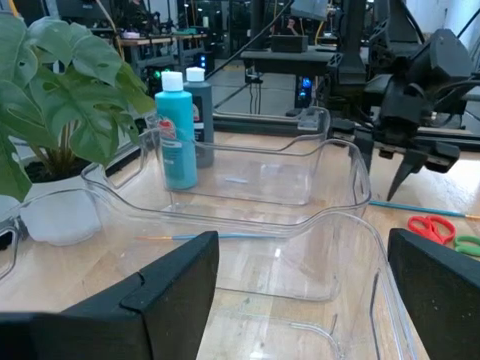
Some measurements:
A person stands across from the camera looking straight at it. To that person, is the plant on the left or right side of the light blue bottle near (174, 104)?
Answer: Right.
With a depth crop keeping only points farther than some threshold, which of the light blue bottle near (174, 104) or the plant could be kept while the other is removed?
Answer: The light blue bottle.
Would moving the plant leftward in the camera view bring it horizontally closer to the light blue bottle near (174, 104)?
Answer: No.
